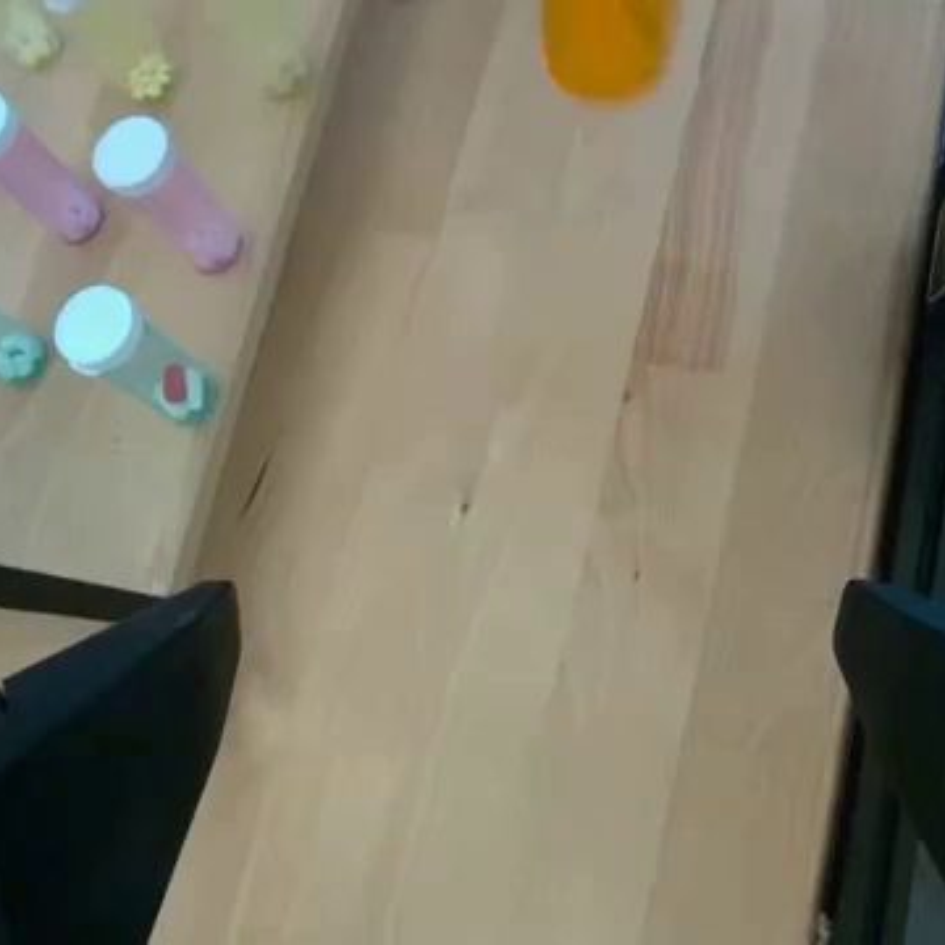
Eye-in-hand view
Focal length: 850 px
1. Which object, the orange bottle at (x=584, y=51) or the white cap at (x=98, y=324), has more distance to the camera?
The orange bottle.
